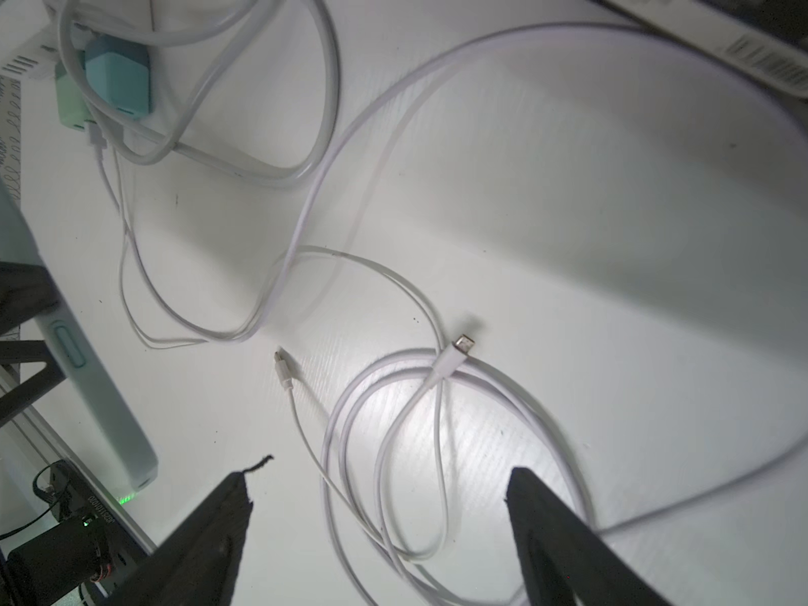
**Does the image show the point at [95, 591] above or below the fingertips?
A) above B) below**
B

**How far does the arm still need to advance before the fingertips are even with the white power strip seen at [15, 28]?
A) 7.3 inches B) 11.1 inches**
B

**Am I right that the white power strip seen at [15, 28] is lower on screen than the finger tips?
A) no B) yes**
A

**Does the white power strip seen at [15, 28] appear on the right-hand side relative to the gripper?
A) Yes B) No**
B

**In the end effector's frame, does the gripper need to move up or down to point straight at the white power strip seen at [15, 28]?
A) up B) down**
A

